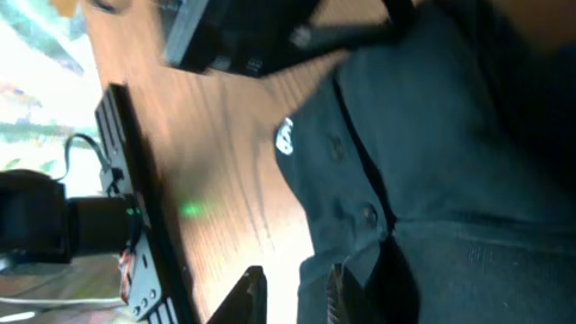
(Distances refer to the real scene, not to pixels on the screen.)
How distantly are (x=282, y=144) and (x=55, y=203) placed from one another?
0.785 feet

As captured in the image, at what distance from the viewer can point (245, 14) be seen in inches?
4.43

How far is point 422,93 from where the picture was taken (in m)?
0.161

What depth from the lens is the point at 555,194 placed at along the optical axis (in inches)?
5.23

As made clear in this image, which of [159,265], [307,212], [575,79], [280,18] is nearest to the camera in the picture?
[280,18]

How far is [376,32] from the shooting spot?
156 mm

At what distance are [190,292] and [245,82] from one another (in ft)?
0.705

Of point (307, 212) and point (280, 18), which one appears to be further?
point (307, 212)

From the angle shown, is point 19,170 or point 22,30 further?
point 22,30

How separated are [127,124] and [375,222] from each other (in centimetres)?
39.6

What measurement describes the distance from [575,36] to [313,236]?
18.0 cm

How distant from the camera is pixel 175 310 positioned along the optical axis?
1.244ft

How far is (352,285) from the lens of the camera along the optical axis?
8.2 centimetres

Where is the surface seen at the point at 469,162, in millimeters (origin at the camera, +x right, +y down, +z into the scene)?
(70, 0, 147)

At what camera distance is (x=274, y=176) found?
319 mm

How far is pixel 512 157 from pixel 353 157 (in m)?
0.082

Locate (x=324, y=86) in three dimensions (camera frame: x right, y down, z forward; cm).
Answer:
(2.2, -4.5, 22.7)

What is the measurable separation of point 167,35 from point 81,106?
3.241 ft

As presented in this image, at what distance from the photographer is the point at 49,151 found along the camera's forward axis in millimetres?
1041

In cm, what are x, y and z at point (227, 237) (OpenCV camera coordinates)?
(-5.5, 6.9, 35.7)

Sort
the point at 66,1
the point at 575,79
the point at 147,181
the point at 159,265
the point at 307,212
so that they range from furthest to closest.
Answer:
the point at 66,1 → the point at 147,181 → the point at 159,265 → the point at 307,212 → the point at 575,79

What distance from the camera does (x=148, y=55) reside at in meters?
0.489

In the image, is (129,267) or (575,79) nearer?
(575,79)
